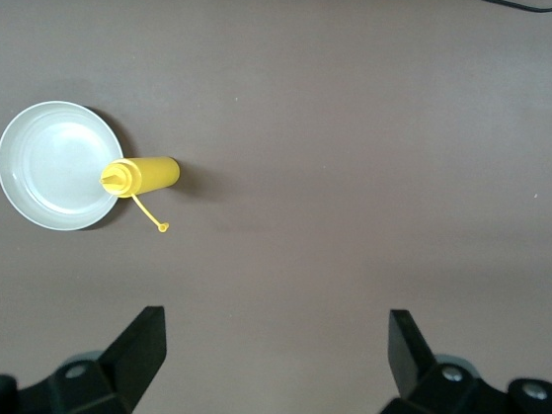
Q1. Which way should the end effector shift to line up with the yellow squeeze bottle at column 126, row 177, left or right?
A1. left

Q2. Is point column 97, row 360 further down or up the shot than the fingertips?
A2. down

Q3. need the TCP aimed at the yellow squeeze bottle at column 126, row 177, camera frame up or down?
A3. up

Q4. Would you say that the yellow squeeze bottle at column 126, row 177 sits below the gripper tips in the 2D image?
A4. no

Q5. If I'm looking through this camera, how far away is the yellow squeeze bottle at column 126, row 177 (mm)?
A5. 446 millimetres

